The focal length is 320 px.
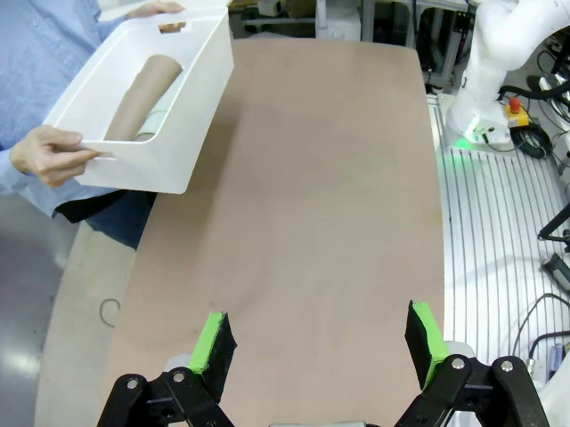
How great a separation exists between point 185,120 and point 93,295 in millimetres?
1560

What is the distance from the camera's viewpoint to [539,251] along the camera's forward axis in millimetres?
660

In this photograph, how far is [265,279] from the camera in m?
0.57

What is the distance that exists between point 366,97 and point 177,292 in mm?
637

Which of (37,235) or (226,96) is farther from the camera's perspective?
(37,235)

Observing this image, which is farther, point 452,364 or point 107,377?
point 107,377

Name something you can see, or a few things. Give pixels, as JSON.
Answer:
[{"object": "basket", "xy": [170, 133]}]

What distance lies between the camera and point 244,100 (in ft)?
2.63

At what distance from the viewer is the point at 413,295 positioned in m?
0.53

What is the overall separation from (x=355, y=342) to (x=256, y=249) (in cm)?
24.5

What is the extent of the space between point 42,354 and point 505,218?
2.25 m

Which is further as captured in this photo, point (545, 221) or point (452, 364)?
point (545, 221)

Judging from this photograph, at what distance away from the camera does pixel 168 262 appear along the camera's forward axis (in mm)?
601

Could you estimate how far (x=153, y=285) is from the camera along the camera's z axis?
1.906 ft

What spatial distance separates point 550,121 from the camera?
0.86 meters

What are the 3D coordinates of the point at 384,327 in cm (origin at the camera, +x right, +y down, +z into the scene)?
(16.6, 18.3, 50.4)

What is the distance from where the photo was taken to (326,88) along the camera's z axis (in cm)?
79.5

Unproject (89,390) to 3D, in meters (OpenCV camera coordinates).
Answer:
(-1.008, 0.882, 1.280)
